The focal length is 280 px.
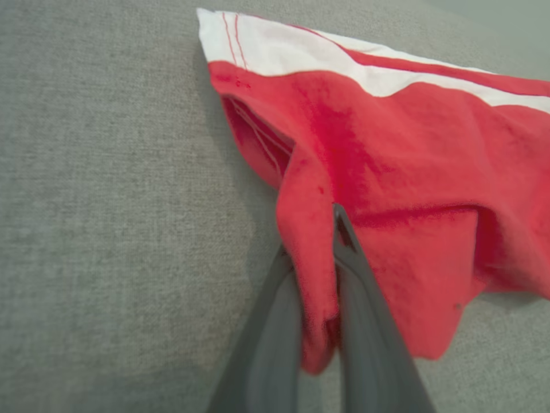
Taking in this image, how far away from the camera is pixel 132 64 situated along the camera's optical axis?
129 millimetres

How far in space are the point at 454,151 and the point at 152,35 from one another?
0.500ft

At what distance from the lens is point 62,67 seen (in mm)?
120

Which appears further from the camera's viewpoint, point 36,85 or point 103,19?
point 103,19

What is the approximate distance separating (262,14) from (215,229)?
146 millimetres

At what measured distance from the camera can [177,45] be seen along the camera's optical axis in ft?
0.463

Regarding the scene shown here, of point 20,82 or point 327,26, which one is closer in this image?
point 20,82

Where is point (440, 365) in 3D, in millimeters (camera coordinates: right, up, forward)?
(68, -66, 108)

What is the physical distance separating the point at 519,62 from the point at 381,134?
331 millimetres

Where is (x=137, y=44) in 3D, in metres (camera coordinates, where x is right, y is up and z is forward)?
(-0.064, 0.076, 0.135)

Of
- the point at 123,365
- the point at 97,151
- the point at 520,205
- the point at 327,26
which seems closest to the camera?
the point at 123,365

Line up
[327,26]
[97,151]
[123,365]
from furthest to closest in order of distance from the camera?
[327,26], [97,151], [123,365]

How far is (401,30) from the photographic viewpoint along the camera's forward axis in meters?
0.221

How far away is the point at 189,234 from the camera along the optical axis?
0.104 meters

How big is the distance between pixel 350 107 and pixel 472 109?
77mm

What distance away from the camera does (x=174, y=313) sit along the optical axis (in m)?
0.094

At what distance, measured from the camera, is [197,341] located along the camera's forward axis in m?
0.093

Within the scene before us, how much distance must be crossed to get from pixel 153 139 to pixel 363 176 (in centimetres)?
8.4

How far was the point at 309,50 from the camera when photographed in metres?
0.141

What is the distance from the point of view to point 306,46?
0.141 metres

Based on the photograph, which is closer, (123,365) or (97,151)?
(123,365)

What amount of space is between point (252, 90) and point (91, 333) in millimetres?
104

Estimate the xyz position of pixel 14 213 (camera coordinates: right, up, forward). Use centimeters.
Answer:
(-8.2, -0.2, 9.4)
